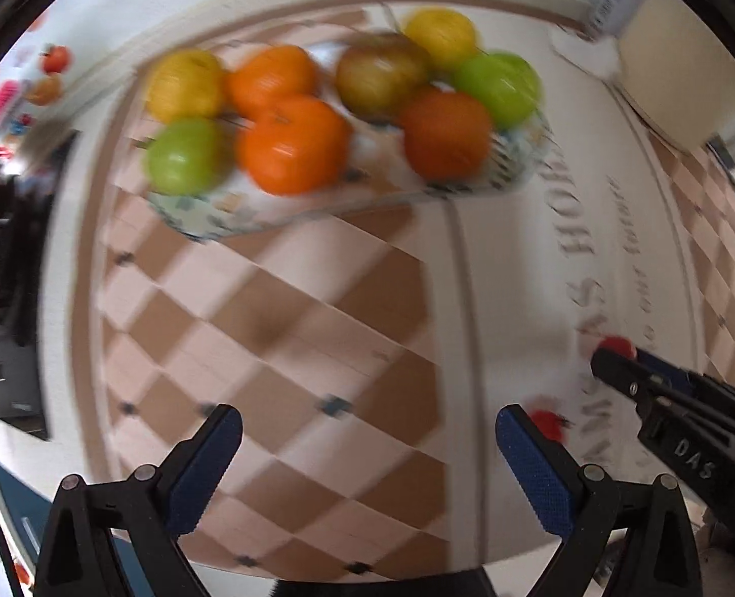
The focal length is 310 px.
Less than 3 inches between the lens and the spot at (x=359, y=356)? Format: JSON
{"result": false}
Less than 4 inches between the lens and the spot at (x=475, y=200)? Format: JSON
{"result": false}
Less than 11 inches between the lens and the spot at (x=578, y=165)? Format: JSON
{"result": true}
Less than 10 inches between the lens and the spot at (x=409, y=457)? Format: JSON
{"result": true}
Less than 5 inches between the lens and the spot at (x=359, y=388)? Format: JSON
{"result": false}
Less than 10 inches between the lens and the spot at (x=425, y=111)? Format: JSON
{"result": true}
